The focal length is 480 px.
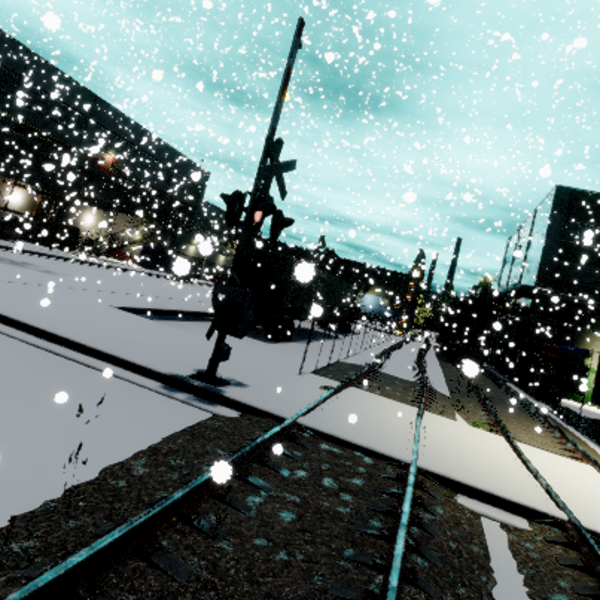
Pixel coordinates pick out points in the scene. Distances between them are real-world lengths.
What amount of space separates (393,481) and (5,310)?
8965mm

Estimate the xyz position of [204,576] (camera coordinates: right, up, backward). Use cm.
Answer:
(-76, -218, -424)

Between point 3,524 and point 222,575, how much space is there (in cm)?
184

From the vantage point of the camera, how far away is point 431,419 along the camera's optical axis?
12454 mm

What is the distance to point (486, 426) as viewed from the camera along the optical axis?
14.0 m

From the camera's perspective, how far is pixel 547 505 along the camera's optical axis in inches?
318

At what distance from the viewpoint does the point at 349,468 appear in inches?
299

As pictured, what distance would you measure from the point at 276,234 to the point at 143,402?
13.9ft

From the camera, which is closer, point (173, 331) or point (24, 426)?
point (24, 426)

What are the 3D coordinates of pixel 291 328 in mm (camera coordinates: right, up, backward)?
(-408, -1265, -24569)

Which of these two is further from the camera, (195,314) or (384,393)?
(195,314)

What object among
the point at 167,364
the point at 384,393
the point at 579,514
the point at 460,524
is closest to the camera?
the point at 460,524

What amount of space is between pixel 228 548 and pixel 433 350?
4700cm

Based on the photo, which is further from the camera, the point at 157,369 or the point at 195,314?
the point at 195,314

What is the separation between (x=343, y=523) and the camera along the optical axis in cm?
580

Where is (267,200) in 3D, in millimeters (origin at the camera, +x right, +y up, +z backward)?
(-658, 2076, -9556)

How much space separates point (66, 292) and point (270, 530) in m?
13.9

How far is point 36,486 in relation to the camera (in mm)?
4991

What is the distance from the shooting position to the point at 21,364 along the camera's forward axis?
8.57m

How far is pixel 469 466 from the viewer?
9.03 meters

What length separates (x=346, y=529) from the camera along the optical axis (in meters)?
5.67

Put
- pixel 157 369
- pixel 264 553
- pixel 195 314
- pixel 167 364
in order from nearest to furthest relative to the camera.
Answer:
pixel 264 553, pixel 157 369, pixel 167 364, pixel 195 314

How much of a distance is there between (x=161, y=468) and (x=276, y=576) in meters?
2.06
